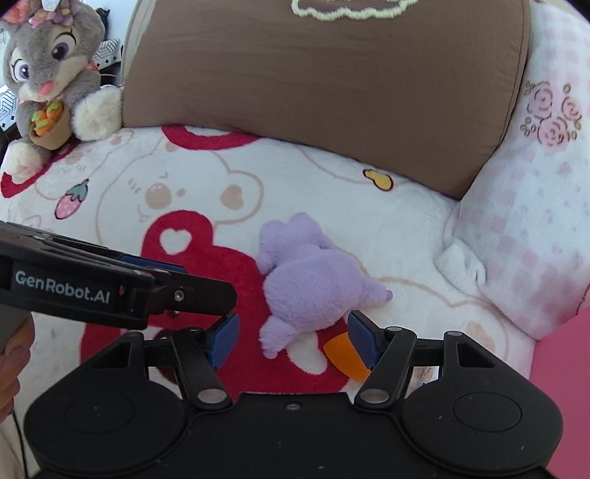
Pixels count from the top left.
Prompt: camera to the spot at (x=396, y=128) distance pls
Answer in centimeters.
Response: 26.1cm

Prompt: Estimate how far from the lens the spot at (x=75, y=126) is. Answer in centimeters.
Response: 34.5cm

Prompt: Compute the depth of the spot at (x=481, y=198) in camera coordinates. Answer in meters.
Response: 0.214m

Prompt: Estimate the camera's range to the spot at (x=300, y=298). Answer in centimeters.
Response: 19.2cm

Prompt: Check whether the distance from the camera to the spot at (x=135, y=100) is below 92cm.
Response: yes

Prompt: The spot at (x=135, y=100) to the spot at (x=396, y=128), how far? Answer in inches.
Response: 16.9in

